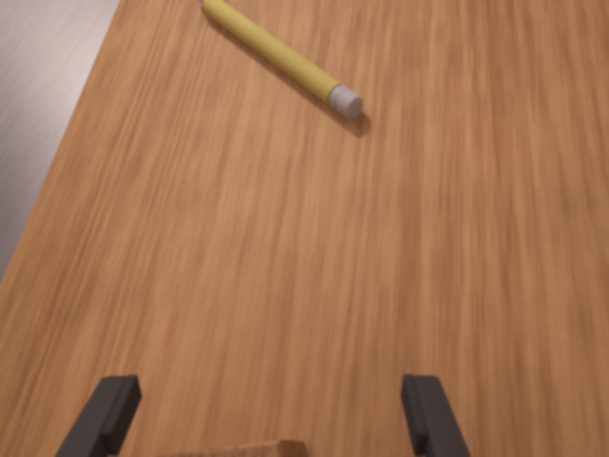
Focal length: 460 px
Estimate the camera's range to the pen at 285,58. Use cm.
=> 19.7 centimeters
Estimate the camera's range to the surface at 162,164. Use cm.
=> 19.9 centimeters
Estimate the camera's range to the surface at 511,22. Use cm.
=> 19.0 centimeters
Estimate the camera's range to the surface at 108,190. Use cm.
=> 19.9 centimeters
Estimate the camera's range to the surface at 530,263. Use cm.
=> 14.7 centimeters
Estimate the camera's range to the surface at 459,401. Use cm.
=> 13.5 centimeters
